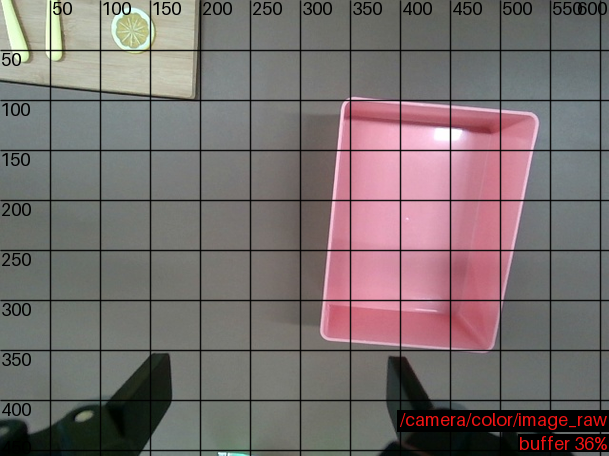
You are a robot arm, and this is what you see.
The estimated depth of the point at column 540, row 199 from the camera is 56 centimeters.
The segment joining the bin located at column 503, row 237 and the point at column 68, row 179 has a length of 65 centimeters.
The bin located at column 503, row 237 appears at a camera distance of 50 centimeters.
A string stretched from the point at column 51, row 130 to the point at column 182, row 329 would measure 37 centimeters.
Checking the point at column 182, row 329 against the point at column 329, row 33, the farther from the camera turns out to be the point at column 182, row 329.
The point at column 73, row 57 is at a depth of 53 centimeters.
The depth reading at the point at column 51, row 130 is 56 centimeters.
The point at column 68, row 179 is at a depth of 57 centimeters.
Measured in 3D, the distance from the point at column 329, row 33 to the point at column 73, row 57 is 37 centimeters.
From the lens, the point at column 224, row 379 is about 64 centimeters away.
